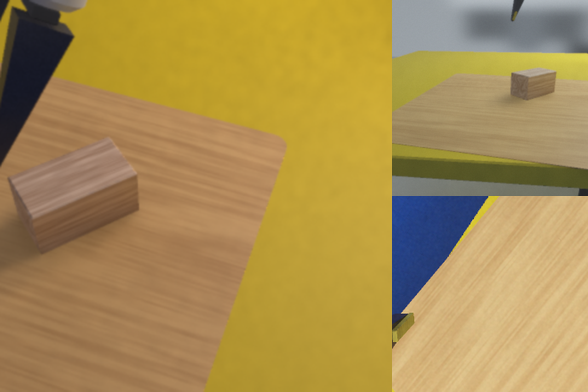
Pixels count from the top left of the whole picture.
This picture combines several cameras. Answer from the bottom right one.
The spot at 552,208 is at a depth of 330 mm.
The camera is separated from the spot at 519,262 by 333 mm.
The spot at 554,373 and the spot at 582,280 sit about 82 mm from each other.
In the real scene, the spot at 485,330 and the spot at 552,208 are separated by 130 mm, point to point.
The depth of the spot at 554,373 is 299 mm.
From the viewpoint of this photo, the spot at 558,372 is 298 mm away.
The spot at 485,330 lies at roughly 334 mm from the camera.
